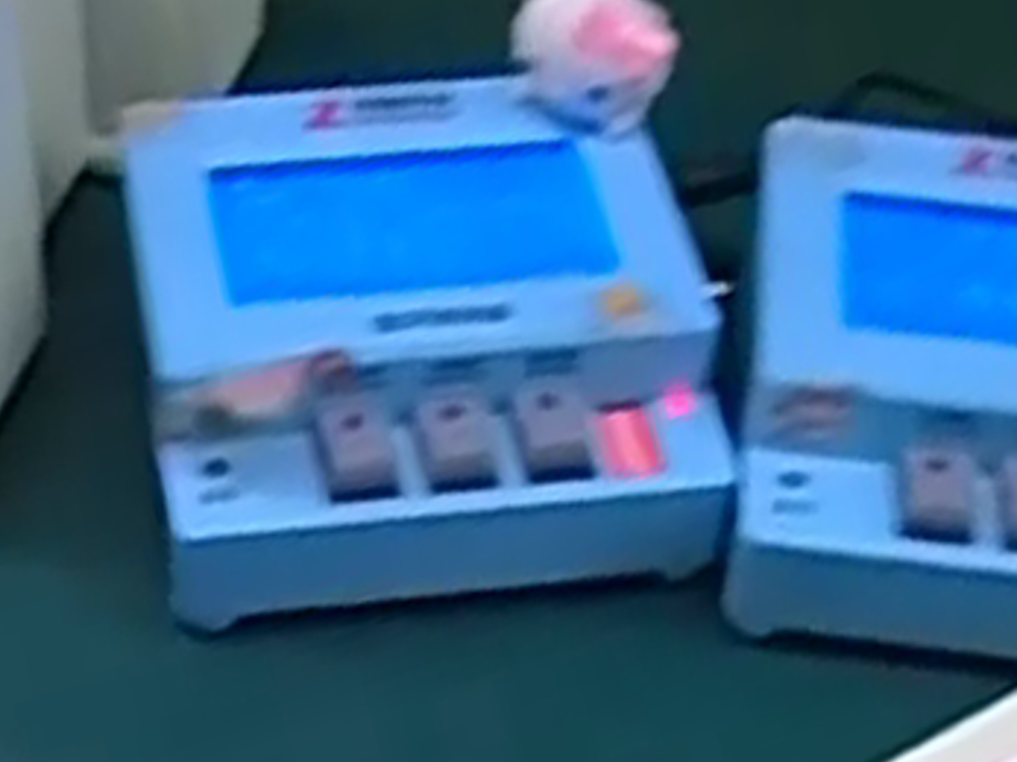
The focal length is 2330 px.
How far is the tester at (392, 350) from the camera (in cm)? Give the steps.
Edges: (147, 378), (722, 315)
Actual span ≈ 10.9 cm
Span in the image = sqrt((722 - 147)^2 + (378 - 315)^2) = 578 px
Distance = focal length * actual span / span in the image = 2330 * 10.9 / 578 = 43.9 cm
